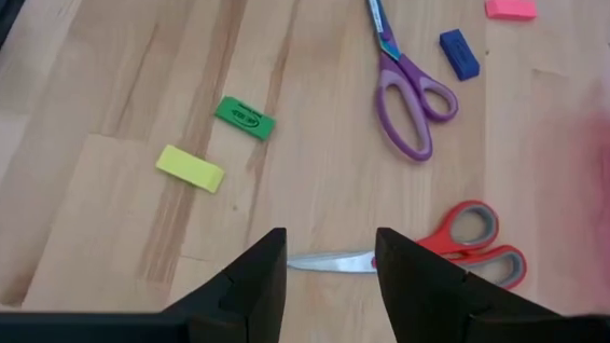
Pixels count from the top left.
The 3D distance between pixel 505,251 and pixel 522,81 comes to 17.0 cm.
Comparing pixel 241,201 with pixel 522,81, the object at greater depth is pixel 522,81.
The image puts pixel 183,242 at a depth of 25.3 cm.
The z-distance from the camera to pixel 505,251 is 27.2 cm.
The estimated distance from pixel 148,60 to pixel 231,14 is 8.6 cm.
